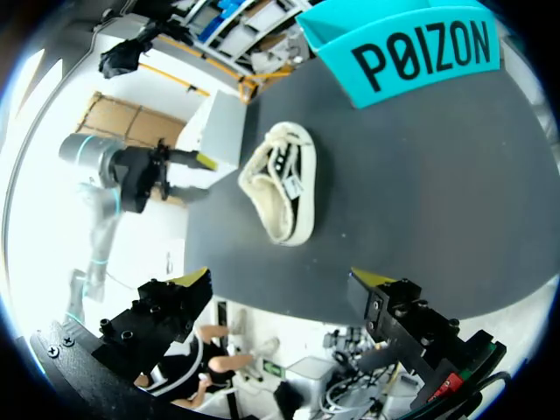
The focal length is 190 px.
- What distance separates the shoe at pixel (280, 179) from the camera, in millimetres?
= 291
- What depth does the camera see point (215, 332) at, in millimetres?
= 1254
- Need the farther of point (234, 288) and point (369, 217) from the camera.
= point (234, 288)
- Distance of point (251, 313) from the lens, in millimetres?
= 1355
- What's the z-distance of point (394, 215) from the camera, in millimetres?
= 231
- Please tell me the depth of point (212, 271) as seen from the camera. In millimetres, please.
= 538
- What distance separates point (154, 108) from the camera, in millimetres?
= 1377
